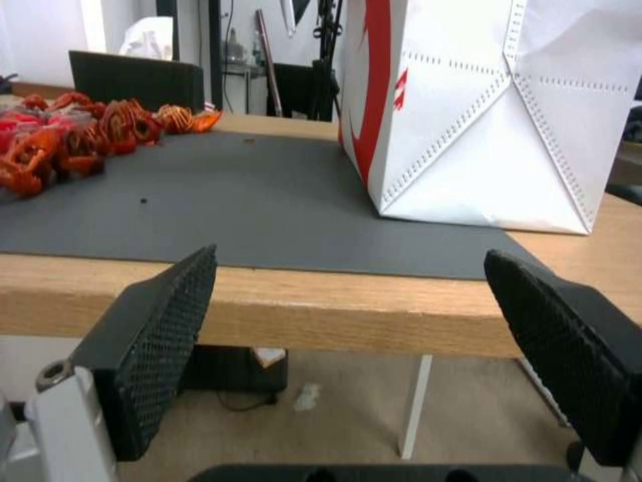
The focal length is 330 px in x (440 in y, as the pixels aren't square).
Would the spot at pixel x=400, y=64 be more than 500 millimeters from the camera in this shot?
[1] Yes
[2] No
[2] No
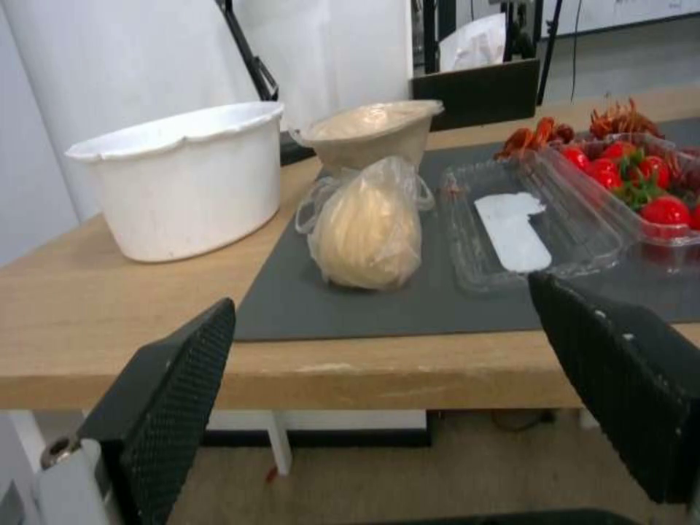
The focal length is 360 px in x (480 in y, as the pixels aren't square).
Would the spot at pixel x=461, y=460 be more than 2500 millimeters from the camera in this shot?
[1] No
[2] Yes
[1] No
